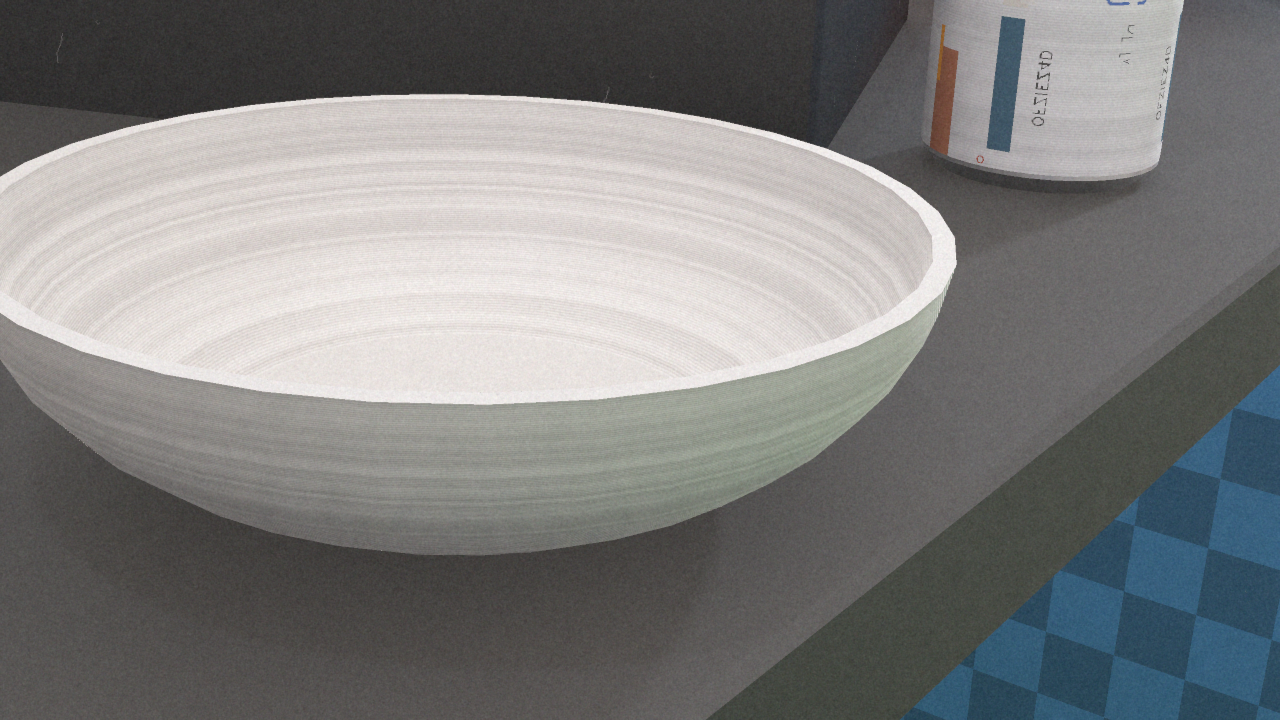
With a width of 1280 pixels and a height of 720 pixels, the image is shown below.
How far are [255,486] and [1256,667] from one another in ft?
3.357

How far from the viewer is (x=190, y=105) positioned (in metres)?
0.413

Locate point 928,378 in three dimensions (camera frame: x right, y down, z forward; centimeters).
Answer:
(4.6, 0.3, 28.7)

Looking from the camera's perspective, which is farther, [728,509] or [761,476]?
[728,509]

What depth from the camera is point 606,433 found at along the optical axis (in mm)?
187

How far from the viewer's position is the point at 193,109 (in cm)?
41.3

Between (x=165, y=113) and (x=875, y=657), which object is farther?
(x=165, y=113)

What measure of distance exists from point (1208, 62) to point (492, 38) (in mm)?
238

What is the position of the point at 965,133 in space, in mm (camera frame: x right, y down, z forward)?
(70, -49, 388)

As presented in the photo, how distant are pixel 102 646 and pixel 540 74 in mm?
213

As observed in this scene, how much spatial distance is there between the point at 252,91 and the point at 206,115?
0.129 m

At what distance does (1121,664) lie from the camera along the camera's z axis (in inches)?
45.78

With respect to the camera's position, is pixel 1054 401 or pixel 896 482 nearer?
pixel 896 482

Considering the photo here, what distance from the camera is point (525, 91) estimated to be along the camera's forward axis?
0.391 m

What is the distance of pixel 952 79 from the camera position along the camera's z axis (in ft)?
1.275

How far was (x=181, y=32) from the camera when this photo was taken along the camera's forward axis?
1.334ft

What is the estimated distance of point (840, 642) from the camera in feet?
0.730
